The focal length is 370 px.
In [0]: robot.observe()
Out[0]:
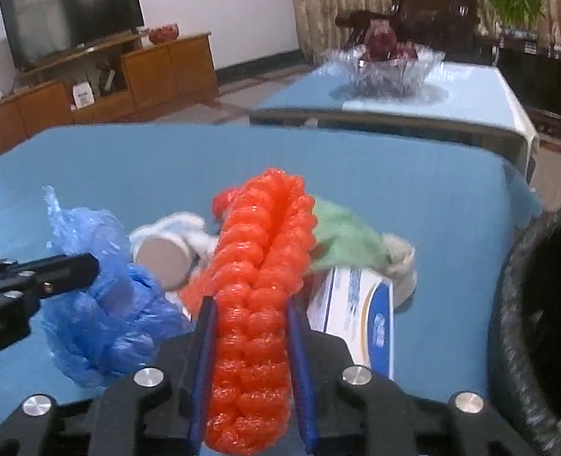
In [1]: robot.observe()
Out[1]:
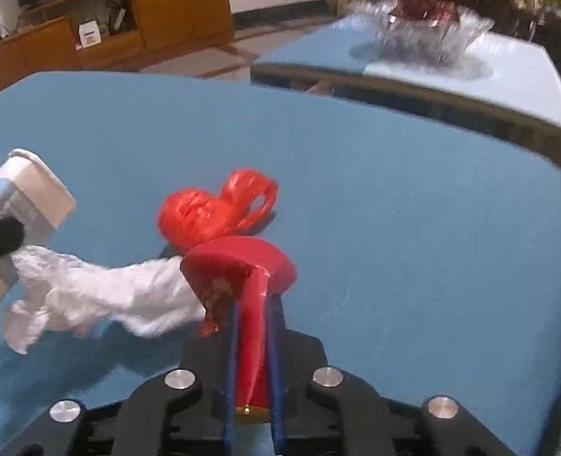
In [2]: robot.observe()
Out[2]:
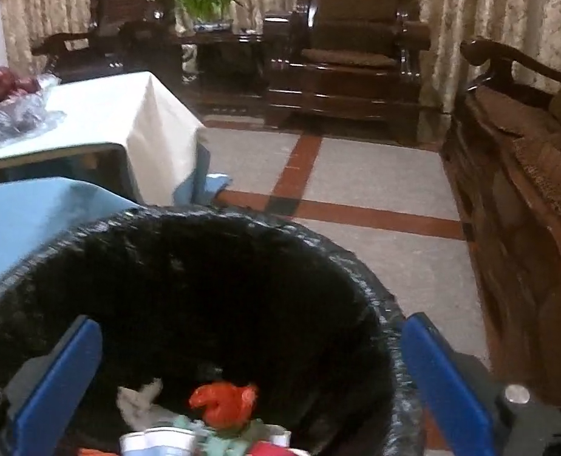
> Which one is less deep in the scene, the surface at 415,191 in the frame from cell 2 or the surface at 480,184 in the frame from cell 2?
the surface at 480,184 in the frame from cell 2
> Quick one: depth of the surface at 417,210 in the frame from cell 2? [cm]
around 133.0 centimeters
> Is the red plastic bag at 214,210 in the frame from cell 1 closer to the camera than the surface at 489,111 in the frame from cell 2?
yes
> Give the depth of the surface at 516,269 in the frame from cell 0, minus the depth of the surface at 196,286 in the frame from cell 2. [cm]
-10.7 centimeters
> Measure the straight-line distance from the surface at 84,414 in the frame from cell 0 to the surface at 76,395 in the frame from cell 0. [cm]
around 22.0 centimeters
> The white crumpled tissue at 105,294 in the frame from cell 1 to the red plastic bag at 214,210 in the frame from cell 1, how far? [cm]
around 10.2 centimeters
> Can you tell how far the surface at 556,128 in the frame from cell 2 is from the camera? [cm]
around 111.2 centimeters
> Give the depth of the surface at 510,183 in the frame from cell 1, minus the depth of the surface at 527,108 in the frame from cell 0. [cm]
-144.5 centimeters
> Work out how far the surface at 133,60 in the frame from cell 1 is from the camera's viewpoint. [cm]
around 244.4 centimeters
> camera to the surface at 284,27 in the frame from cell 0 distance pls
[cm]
around 372.1 centimeters
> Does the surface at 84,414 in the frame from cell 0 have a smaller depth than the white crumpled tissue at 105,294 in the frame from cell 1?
yes
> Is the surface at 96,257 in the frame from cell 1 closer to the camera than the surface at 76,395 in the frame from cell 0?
no
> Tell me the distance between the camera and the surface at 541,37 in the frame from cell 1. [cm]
around 154.0 centimeters
